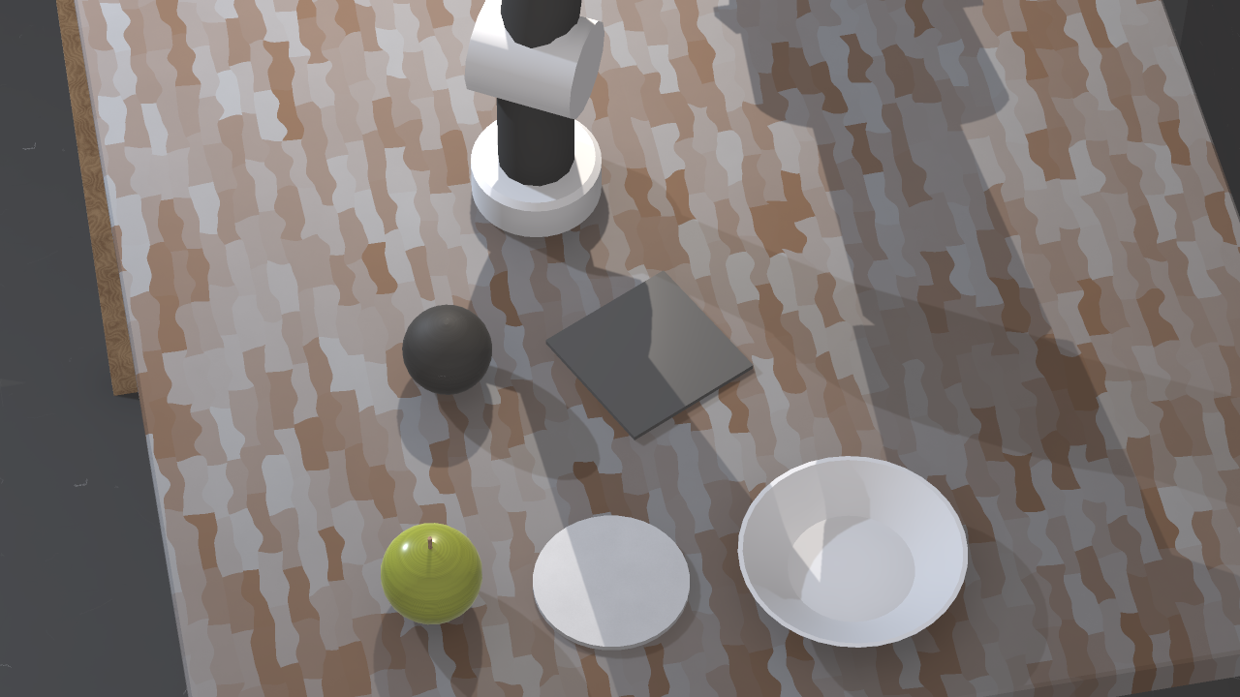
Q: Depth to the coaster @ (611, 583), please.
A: 272 cm
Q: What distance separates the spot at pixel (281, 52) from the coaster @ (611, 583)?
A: 48 cm
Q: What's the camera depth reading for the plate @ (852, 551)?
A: 274 cm
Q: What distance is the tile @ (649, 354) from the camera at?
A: 283 cm
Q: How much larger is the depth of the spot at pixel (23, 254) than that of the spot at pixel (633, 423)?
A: 97 cm
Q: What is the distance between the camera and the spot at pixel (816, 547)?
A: 274 cm
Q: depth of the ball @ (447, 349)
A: 277 cm
